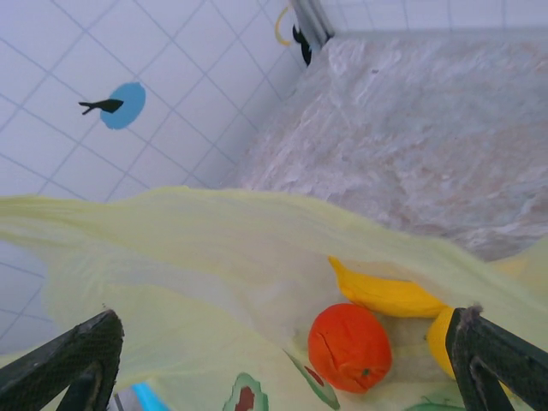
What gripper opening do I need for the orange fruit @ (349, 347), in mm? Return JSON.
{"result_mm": 74}
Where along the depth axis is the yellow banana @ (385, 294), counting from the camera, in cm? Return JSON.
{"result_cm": 31.1}
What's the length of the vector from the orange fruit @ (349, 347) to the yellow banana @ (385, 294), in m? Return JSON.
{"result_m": 0.063}
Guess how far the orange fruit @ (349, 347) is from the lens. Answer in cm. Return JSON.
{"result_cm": 27.9}
